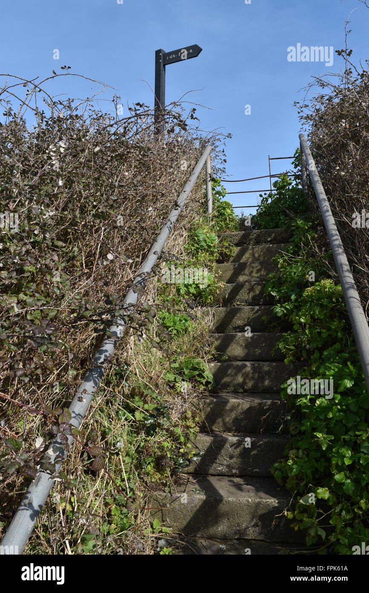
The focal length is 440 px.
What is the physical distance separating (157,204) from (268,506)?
8.63 feet

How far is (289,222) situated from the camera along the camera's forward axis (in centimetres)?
536

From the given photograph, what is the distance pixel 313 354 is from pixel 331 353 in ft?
1.17

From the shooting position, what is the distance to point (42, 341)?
2.15 m

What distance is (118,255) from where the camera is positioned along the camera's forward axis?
10.1ft

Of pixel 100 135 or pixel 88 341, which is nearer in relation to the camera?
pixel 88 341

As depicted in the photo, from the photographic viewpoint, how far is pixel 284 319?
158 inches

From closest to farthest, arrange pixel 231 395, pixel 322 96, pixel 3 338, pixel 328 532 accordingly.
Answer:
pixel 3 338 → pixel 328 532 → pixel 231 395 → pixel 322 96

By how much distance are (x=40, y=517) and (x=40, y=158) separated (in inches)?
84.3

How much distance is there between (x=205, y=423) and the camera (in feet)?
11.1

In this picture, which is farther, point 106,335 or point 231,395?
point 231,395

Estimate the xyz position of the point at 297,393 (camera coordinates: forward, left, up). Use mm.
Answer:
(2908, -746, -639)

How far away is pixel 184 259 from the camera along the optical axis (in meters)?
4.53

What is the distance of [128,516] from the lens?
8.14ft

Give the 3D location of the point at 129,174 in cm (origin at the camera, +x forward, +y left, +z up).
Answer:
(343, 43, 95)

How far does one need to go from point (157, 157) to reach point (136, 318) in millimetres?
2208

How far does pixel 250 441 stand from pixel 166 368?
0.81 meters

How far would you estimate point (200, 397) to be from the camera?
3516 mm

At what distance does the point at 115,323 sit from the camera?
2.38 m

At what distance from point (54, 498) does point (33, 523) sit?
449 mm

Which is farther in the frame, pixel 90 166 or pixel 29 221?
pixel 90 166

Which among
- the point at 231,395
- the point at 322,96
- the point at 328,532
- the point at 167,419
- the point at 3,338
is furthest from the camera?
the point at 322,96

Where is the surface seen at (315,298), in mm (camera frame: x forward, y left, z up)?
(3416, -1014, -15)
